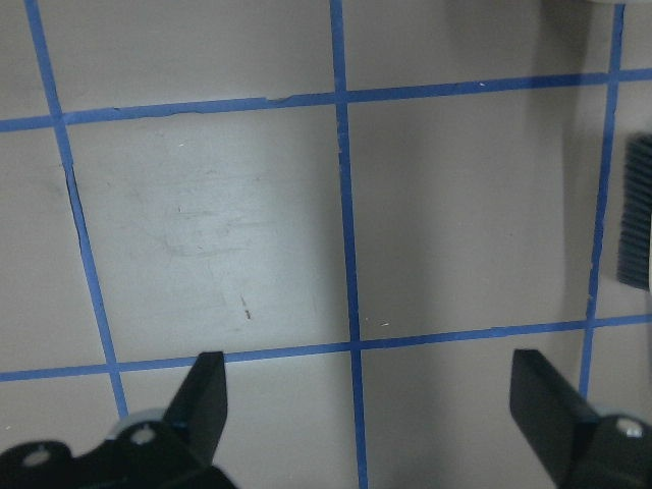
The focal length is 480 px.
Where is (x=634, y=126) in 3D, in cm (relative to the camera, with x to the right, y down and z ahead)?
(27.3, -10.6, 43.2)

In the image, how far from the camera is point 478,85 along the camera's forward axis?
41.5 centimetres

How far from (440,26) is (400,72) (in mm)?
49

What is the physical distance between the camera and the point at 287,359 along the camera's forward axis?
1.570 ft

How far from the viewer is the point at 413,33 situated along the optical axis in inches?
15.77

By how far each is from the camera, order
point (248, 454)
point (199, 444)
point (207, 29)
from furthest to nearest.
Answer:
point (248, 454)
point (207, 29)
point (199, 444)

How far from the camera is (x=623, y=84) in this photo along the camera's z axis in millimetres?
421

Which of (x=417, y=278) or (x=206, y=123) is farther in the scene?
(x=417, y=278)

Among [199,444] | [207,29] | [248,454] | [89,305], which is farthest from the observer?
[248,454]

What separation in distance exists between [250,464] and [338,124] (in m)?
0.366

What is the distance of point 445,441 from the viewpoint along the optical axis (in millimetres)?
517

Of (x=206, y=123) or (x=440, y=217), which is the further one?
(x=440, y=217)

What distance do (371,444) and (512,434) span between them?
156 mm

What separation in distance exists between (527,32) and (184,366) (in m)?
0.441

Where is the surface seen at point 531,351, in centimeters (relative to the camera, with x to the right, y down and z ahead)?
(5.7, 3.1, 13.7)

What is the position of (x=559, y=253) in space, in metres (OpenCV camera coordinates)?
(0.219, 0.010, 0.463)

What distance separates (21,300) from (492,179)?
45.2 cm

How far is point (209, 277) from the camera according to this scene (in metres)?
0.450

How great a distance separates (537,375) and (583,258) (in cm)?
39.1

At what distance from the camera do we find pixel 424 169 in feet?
1.421

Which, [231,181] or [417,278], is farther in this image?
[417,278]

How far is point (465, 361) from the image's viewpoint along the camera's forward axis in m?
0.491

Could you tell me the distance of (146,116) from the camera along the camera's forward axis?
1.333ft
